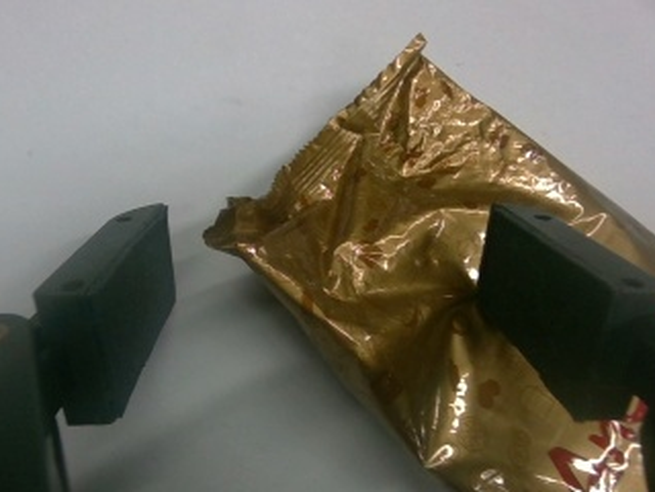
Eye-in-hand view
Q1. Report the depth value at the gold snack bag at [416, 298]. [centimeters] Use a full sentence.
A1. The distance from the camera to the gold snack bag at [416, 298] is 9.3 cm.

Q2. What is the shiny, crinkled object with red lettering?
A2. It is a gold foil packet.

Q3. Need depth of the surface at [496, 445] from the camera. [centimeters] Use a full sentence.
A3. Seen from the camera, the surface at [496, 445] lies at a depth of 9.6 cm.

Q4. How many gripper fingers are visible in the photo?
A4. Two gripper fingers.

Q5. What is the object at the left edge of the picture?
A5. It is a dark finger of the gripper.

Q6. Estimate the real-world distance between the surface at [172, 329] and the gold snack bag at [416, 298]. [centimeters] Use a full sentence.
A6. The distance of the surface at [172, 329] from the gold snack bag at [416, 298] is about 5.4 cm.

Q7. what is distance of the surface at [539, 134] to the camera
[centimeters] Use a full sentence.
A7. The distance between the lens and the surface at [539, 134] is 16.7 cm.

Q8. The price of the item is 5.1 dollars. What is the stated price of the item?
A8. The stated price of the item is 5.1 dollars.

